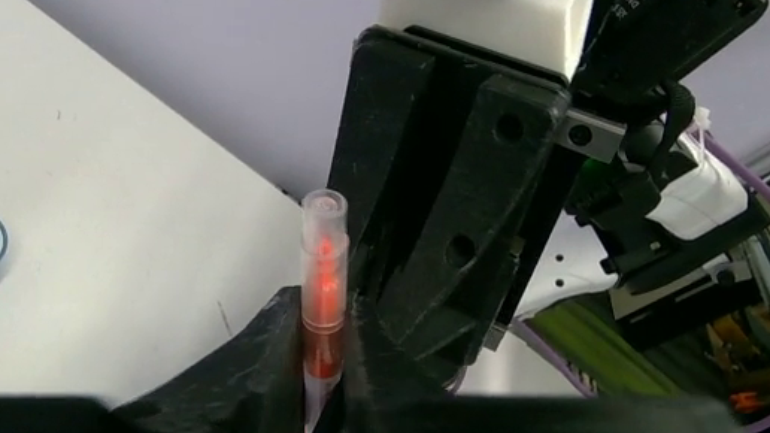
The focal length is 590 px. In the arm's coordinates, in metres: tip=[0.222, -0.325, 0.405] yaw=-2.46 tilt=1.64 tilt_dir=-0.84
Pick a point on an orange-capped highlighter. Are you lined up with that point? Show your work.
Orange-capped highlighter: pixel (324, 242)
Spot straight below the gripper: below the image
Gap right in the image: about -0.018 m
Gap up in the image: about -0.009 m (as if seen from straight overhead; perspective puts the point's pixel above the landing spot)
Image right, in the arm's axes = (cos(yaw), sin(yaw)) = (cos(-2.46), sin(-2.46)) = (-0.777, -0.630)
Image up, in the arm's axes = (-sin(yaw), cos(yaw)) = (0.630, -0.777)
Move = gap right * image right + gap up * image up = -0.018 * (-0.777, -0.630) + (-0.009) * (0.630, -0.777) = (0.008, 0.018) m
New position = tip + move = (0.222, -0.325) + (0.008, 0.018) = (0.230, -0.307) m
Length of the move = sqrt(0.008^2 + 0.018^2) = 0.01970 m
Lined up (within 0.02 m)? 0.01970 < 0.02, so yes
